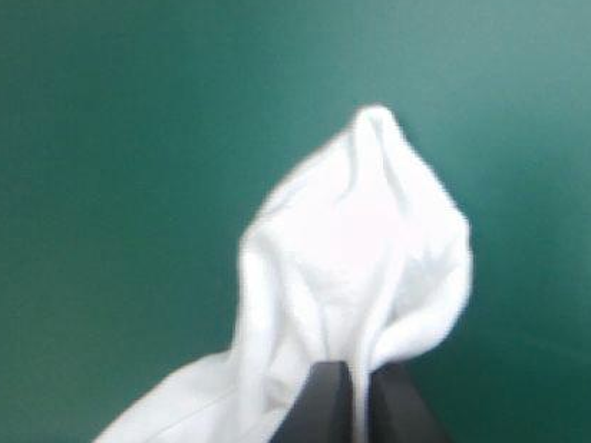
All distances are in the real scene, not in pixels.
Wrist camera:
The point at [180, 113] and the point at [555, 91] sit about 0.078 meters from each other.
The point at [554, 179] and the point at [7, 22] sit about 0.125 meters from each other.
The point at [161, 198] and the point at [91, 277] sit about 0.026 meters from each other.
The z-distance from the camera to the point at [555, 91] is 0.131 meters.
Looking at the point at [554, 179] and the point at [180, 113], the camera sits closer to the point at [554, 179].
